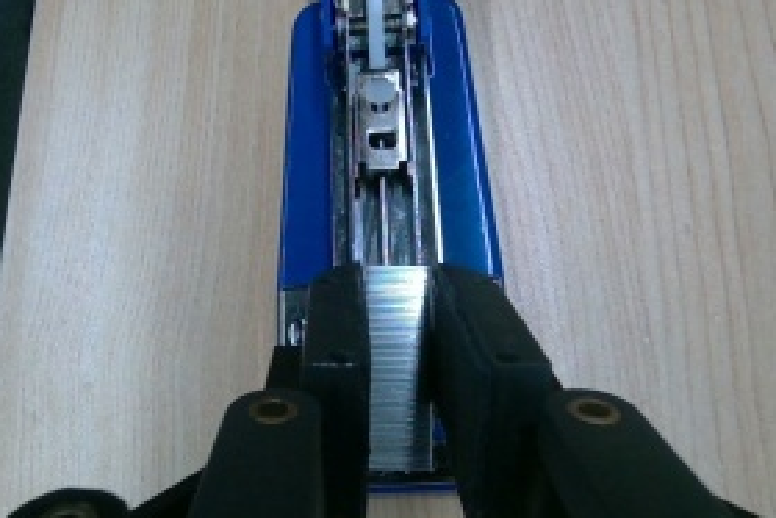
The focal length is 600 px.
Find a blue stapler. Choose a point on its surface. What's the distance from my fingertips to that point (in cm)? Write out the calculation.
Where the fingertips would meet: pixel (395, 311), depth ≈ 11.2 cm
Blue stapler: pixel (386, 200), depth ≈ 13.8 cm
Forward = object depth - fingertip depth = 13.8 - 11.2 = 2.6 cm
Right of the fingertips ≈ 0.0 cm
Down from the fingertips ≈ -2.4 cm
Total distance = sqrt(forward^2 + right^2 + down^2) = sqrt(2.6^2 + 0.0^2 + (-2.4)^2) = 3.5 cm
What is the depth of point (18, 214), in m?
0.176
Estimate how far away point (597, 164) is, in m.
0.164
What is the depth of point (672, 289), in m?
0.154
